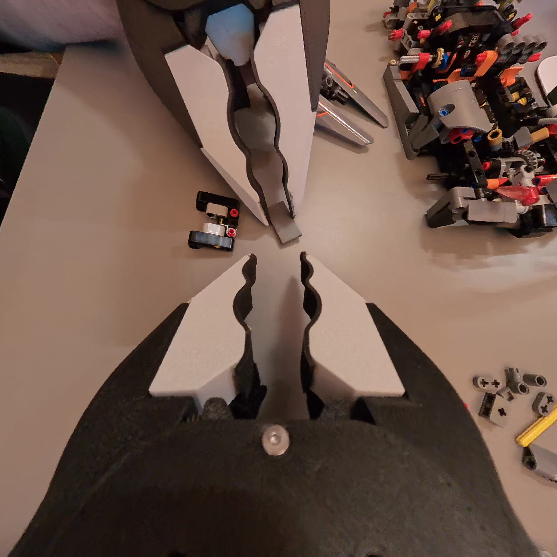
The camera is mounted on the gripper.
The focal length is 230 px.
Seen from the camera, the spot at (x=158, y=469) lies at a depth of 4.5 cm.
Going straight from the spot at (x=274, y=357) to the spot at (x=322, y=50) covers 16.8 cm.
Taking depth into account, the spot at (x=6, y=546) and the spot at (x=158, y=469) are 17.6 cm apart.
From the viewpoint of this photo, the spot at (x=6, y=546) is 12.2 cm away.
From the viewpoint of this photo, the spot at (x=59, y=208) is 17.8 cm away.
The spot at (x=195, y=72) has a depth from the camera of 11.6 cm.
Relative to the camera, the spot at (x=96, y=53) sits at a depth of 22.4 cm.
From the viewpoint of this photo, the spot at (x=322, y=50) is 11.3 cm away.
